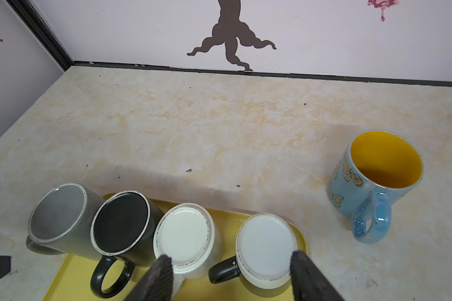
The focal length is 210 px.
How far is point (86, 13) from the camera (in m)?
0.594
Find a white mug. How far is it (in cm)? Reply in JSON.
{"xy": [188, 238], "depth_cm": 26.7}
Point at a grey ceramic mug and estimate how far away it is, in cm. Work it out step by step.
Pixel: (62, 215)
Opposite edges: (30, 215), (91, 222)
Size in the image = √((91 - 30)² + (222 - 215)²) = 61 px
Real size ≈ 7.9 cm
Distance from the camera = focal length · real size / size in the image = 210 · 7.9 / 61 = 27.2 cm
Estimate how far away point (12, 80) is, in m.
0.602
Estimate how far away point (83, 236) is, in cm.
27.1
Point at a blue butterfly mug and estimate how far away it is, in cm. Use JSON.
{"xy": [378, 171], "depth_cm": 32.5}
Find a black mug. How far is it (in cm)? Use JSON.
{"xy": [126, 219], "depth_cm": 27.6}
